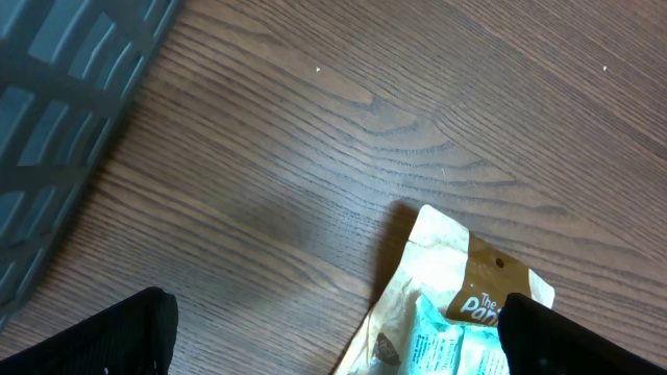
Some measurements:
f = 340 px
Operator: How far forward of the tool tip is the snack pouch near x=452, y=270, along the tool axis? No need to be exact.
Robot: Approximately 4 inches.
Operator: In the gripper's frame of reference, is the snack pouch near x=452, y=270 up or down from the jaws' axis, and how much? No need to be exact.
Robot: Down: 3 inches.
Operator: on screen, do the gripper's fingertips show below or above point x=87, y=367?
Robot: Above.
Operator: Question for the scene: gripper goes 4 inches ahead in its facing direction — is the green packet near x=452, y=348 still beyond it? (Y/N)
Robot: N.
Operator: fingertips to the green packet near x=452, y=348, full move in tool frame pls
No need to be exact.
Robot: Right: 3 inches, down: 4 inches, forward: 3 inches.
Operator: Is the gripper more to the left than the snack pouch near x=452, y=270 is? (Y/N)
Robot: Y.
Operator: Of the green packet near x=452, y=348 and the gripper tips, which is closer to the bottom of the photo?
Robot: The green packet near x=452, y=348.
